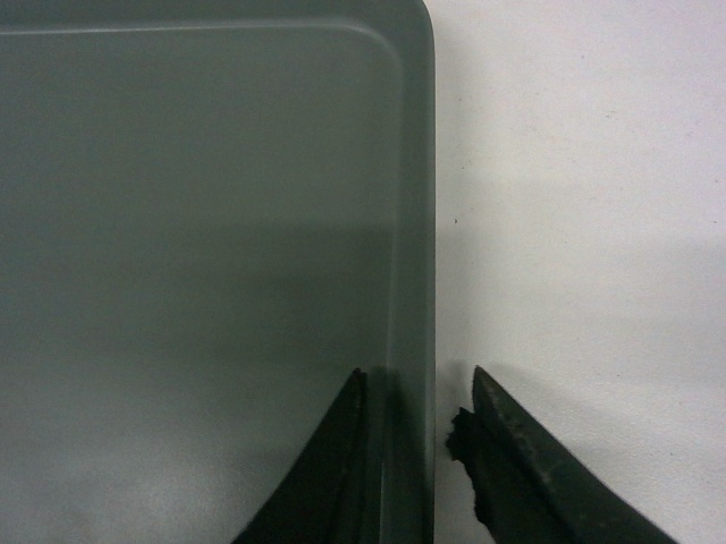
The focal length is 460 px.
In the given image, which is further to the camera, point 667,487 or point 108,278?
point 108,278

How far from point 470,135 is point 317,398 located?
87 mm

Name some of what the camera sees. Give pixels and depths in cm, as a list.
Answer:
- checkout [590, 227]: 12.2 cm
- tray [203, 227]: 12.1 cm

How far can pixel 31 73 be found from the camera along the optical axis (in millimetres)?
143

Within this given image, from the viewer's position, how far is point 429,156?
119 mm

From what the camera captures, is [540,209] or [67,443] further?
[540,209]

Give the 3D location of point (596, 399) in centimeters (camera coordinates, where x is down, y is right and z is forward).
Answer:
(2.9, 5.4, 10.7)

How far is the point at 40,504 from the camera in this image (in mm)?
100

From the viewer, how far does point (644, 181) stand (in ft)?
0.415

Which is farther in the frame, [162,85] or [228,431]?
[162,85]

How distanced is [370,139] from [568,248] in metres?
0.062

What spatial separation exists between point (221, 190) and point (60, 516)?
0.085 m

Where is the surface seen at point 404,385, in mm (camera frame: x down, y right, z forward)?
(24, 8, 101)

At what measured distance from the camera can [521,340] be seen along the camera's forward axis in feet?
0.368

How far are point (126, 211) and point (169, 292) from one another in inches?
1.13

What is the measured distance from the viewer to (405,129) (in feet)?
0.417

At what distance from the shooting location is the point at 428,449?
0.301 feet

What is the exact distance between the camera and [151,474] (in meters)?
0.100
